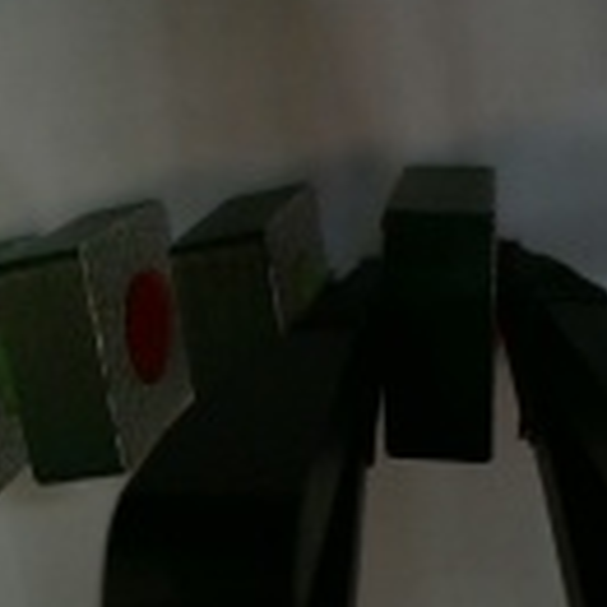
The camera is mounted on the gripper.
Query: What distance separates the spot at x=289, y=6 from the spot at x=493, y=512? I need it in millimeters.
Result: Close to 102 millimeters.
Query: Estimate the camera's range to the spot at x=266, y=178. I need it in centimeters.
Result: 17.2 centimeters, roughly.
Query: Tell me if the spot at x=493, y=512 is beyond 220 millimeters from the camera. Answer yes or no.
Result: no
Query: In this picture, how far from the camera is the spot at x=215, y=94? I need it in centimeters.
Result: That's 17.1 centimeters.
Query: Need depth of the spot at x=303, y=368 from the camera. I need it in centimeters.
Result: The depth is 10.0 centimeters.
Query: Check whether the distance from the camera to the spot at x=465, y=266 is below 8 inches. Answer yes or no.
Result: yes
